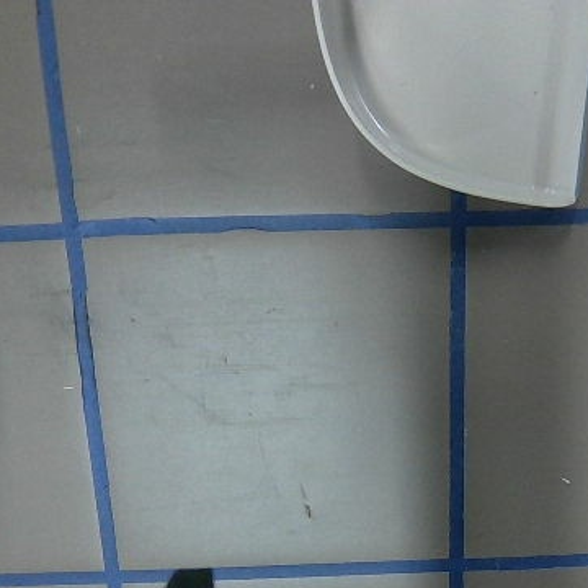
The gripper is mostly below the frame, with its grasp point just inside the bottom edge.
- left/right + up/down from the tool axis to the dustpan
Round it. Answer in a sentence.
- The move is 3 cm right and 15 cm up.
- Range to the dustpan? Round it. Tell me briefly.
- Roughly 45 cm from the viewpoint.
